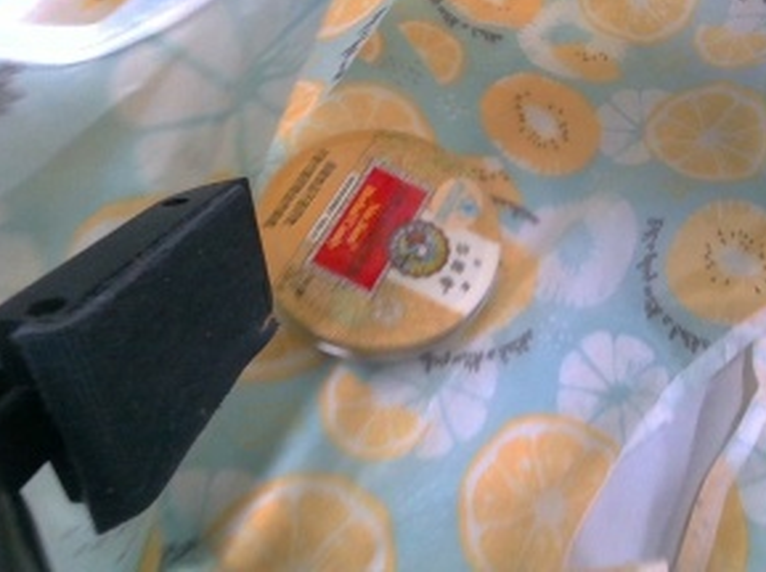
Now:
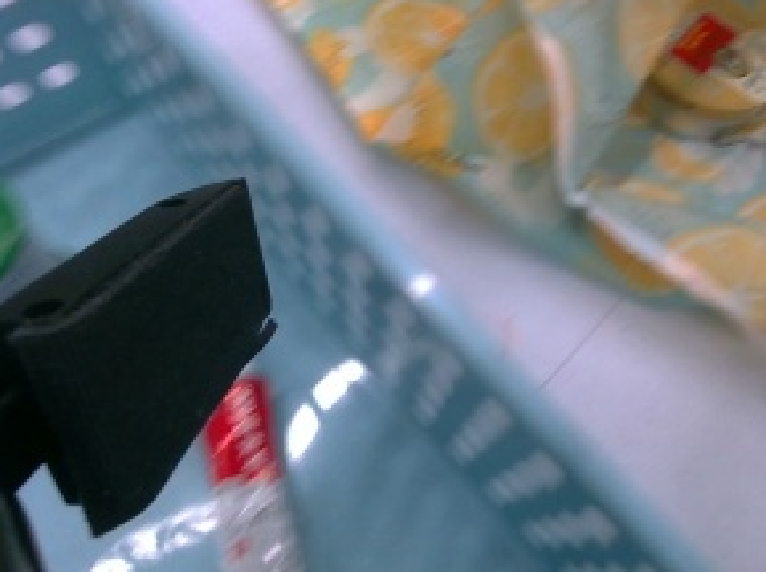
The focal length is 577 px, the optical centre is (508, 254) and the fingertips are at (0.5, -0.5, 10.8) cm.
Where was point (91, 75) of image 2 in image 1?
out of view
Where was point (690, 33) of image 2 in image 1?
[349, 213]
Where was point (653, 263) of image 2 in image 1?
out of view
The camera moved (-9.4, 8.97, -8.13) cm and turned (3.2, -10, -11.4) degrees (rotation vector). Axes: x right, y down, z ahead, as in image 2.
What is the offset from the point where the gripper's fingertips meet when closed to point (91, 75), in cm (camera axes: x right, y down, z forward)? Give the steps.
Same point in image 1: out of view, so can't triangulate
Estimated depth: about 19.6 cm
Right of the camera: about -14.3 cm
Down from the camera: about -6.2 cm
From the fingertips = (right, down, depth) - fingertips = (-14.3, -6.2, 19.6) - (0.5, -0.5, 10.8) = (-14.8, -5.7, 8.8) cm
Between the fingers? no
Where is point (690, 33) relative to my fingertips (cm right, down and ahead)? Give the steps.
Same point in image 1: (349, 213)
Lens distortion: small
Corrected for the turn = (349, 213) rotated by (-3.2, 10, 11.4) degrees = (461, 226)
Parallax in x = 461 - 690 = -229 px
Pixels from centre = 461 - 508 = -47 px
Depth = (focal length * move right - pixels from centre * move ahead) / parallax = (577 * (-9.4) - (-47) * (-8.13)) / (-229) = (-5423.8 - 382.11) / (-229) = -5805.91 / (-229) = 25.4 cm
Right of the camera = (x - centre x) * depth / focal length = (690 - 508) * 25.4 / 577 = 8.0 cm
Down from the camera = (y - centre y) * depth / focal length = (33 - 254) * 25.4 / 577 = -9.7 cm
From the fingertips = (right, down, depth) - fingertips = (8.0, -9.7, 25.4) - (0.5, -0.5, 10.8) = (7.5, -9.2, 14.6) cm
Between the fingers? no
